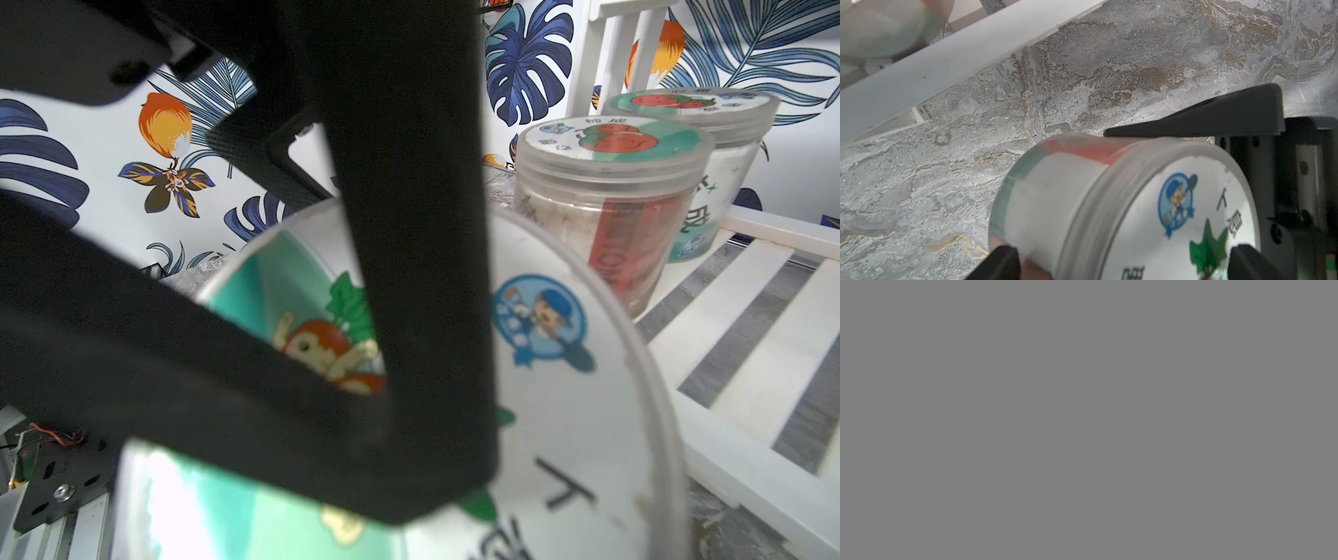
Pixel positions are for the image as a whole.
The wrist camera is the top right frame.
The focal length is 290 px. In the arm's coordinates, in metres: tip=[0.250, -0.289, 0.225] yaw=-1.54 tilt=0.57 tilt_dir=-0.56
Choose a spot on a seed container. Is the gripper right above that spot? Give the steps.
Seed container: pixel (1148, 242)
Spot straight below the gripper: (1126, 263)
Gap right in the image ≈ 0.002 m
Gap up in the image ≈ 0.011 m
Image right, in the arm's axes = (cos(yaw), sin(yaw)) = (cos(-1.54), sin(-1.54)) = (0.031, -1.000)
Image up, in the arm's axes = (-sin(yaw), cos(yaw)) = (1.000, 0.031)
Move = gap right × image right + gap up × image up = 0.002 × (0.031, -1.000) + 0.011 × (1.000, 0.031) = (0.011, -0.002) m
Target = tip + move = (0.250, -0.289) + (0.011, -0.002) = (0.261, -0.291) m
Distance to move = √(0.011² + (-0.002)²) = 0.011 m
Lined up (within 0.02 m)? 0.011 < 0.02, so yes
